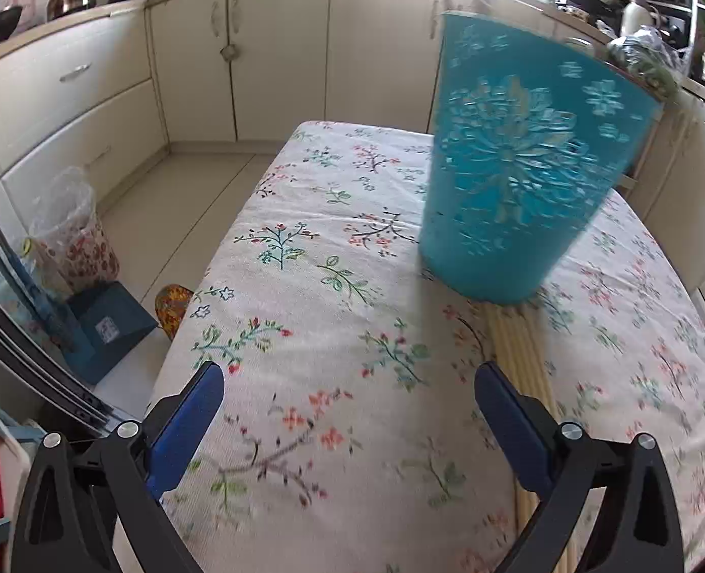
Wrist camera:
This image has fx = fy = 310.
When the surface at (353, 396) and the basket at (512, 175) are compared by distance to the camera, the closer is the basket at (512, 175).
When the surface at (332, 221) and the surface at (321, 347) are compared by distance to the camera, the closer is the surface at (321, 347).
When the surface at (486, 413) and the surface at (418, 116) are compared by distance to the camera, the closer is the surface at (486, 413).
